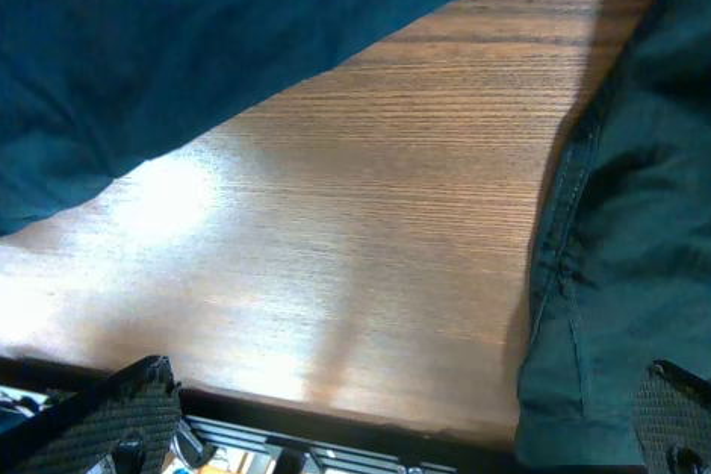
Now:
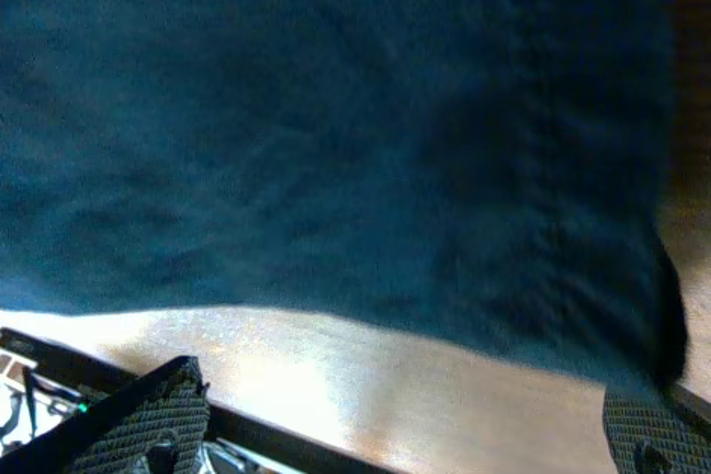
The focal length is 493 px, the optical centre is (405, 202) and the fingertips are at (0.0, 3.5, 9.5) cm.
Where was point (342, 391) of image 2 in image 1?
[300, 336]
